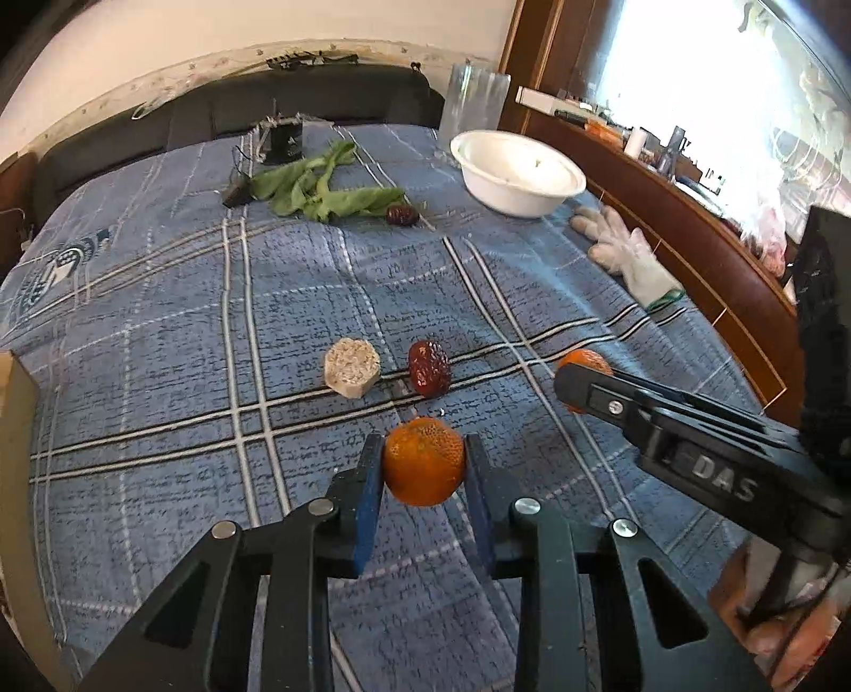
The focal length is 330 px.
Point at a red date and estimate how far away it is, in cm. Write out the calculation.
Location: (430, 368)
Edge pixels: (427, 339), (432, 398)
Apparent size = √((432 − 427)² + (398 − 339)²) = 59 px
Physical size ≈ 3.0 cm
Distance = focal length × physical size ÷ apparent size = 330 × 3.0 ÷ 59 = 16.8 cm
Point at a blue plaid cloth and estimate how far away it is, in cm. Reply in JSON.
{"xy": [213, 298], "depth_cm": 17.1}
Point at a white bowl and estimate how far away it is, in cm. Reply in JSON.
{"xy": [519, 173], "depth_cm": 34.0}
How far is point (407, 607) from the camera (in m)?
0.099
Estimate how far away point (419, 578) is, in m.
0.107
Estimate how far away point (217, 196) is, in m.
0.256
